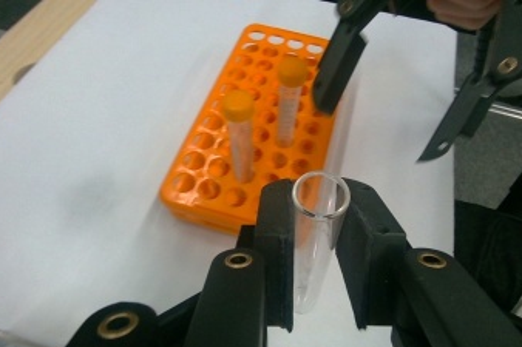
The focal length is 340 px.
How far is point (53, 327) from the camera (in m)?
0.261
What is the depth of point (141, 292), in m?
0.279
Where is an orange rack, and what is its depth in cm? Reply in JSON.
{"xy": [215, 201], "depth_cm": 26.9}
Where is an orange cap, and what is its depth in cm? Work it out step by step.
Position in the image: (292, 68)
Edges: (292, 56), (292, 87)
Size in pixels = 87 - 56 = 31 px
True size ≈ 2.2 cm
Distance = focal length × true size / size in pixels = 340 × 2.2 / 31 = 24.1 cm
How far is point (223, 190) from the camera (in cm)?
27.5
